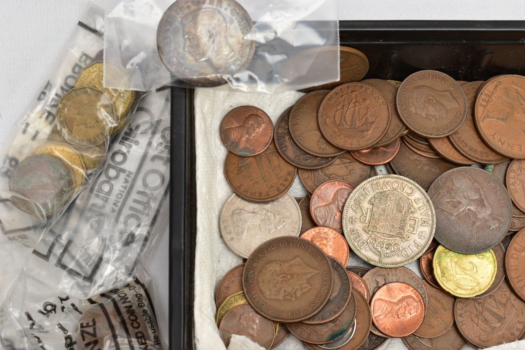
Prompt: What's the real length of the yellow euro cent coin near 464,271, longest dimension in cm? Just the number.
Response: 2.2

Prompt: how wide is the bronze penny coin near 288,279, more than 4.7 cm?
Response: No.

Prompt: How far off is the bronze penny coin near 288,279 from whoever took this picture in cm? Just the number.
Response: 19.0

